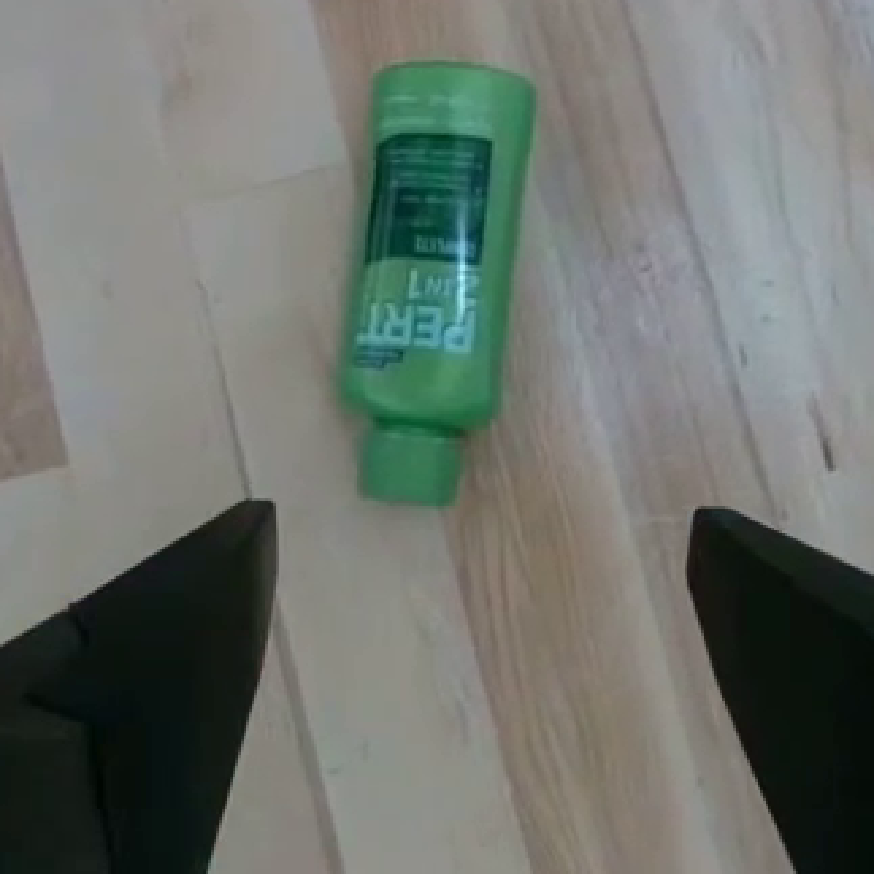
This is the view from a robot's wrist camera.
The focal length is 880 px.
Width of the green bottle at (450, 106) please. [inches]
1.4 in

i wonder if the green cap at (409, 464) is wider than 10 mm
yes

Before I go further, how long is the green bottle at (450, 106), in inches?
3.8 in

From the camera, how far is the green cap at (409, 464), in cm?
19.4 cm

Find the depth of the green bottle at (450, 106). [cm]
19.4 cm

